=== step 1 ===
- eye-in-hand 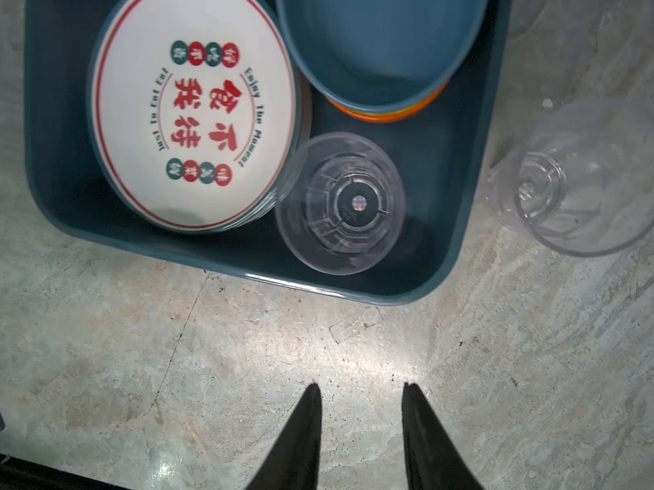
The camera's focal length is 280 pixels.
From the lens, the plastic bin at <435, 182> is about 233 mm away.
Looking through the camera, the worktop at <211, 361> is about 325 mm away.
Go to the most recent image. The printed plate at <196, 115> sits 263 mm from the camera.
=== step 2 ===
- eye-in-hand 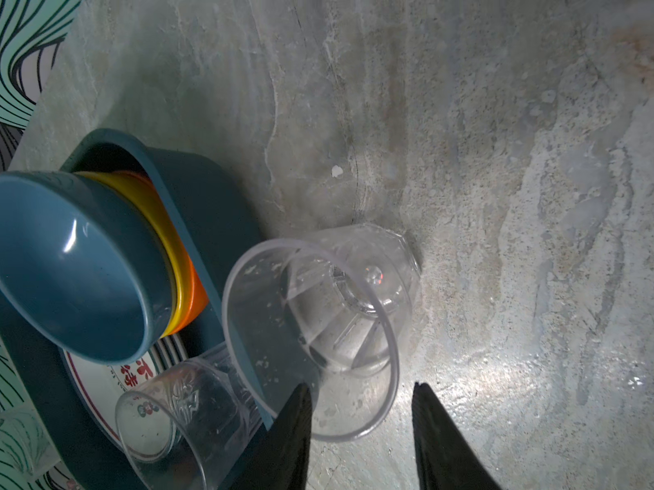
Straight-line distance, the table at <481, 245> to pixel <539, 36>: 101 mm.
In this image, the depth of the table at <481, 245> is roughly 152 mm.
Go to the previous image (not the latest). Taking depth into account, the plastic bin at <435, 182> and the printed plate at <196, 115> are 222 mm apart.
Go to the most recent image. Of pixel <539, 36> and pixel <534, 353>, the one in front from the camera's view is pixel <539, 36>.
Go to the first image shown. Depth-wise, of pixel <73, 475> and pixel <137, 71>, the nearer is pixel <137, 71>.
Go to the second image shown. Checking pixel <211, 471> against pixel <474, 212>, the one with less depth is pixel <474, 212>.
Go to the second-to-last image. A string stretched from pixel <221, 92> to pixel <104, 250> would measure 223 mm.
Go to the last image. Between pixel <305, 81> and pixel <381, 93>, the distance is 55 mm.
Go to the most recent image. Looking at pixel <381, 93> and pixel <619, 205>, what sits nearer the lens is pixel <619, 205>.
